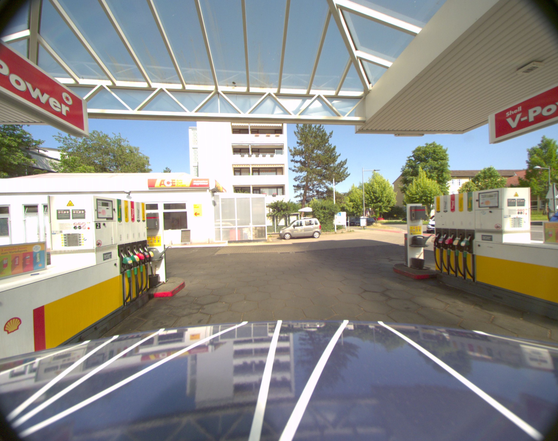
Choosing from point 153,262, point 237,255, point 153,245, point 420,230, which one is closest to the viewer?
point 153,262

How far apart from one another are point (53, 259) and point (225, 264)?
5.49 meters

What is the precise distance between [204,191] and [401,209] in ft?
209

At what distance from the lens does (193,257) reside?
371 inches

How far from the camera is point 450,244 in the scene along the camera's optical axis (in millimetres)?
4103

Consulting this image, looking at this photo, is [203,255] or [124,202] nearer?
[203,255]

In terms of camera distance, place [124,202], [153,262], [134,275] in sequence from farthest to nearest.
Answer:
[124,202] → [153,262] → [134,275]

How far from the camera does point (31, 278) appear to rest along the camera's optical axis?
85.4 inches

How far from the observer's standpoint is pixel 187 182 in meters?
12.6

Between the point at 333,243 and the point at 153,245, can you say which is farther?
the point at 333,243

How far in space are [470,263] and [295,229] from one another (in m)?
12.3

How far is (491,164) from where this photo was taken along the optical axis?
47.8m

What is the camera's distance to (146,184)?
12.4 meters

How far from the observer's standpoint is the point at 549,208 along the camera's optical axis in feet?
31.9

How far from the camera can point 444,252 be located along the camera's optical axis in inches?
163

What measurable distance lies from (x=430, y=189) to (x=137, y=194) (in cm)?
3567

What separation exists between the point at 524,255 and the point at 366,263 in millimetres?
4373

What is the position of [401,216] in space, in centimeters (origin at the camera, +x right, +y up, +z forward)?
(3566, 175, 5773)

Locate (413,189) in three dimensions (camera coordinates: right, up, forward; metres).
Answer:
(20.78, 5.11, 30.55)

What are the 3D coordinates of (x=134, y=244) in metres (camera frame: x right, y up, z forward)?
(-2.62, -0.40, 3.52)

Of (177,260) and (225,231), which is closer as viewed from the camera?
(177,260)

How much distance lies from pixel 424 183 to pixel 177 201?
33.8 metres

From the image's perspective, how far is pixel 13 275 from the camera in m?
2.00
